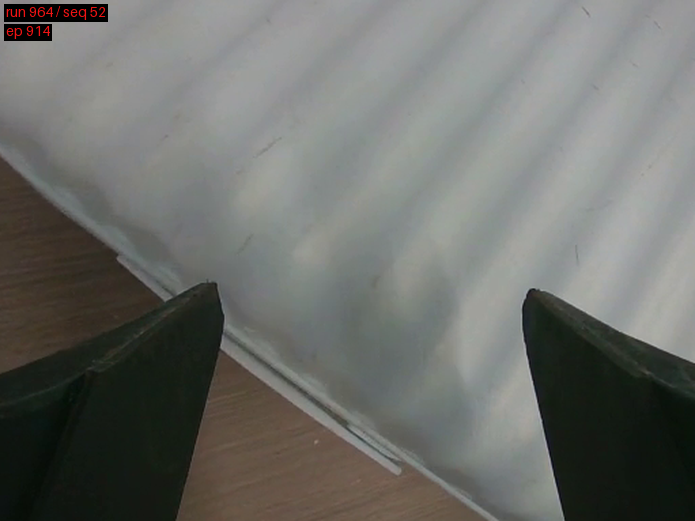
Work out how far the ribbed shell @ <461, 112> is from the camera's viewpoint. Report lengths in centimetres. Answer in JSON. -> {"value_cm": 20.9}
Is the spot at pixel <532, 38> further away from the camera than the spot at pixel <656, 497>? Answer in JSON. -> {"value": true}
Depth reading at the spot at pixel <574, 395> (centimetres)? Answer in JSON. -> {"value_cm": 10.9}
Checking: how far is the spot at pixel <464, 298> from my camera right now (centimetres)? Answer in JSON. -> {"value_cm": 19.6}
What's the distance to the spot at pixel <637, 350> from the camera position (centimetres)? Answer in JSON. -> {"value_cm": 9.6}
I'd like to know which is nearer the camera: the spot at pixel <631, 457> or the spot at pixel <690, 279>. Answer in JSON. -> {"value": "spot at pixel <631, 457>"}
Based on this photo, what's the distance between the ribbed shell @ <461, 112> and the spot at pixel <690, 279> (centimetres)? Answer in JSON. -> {"value_cm": 11.8}
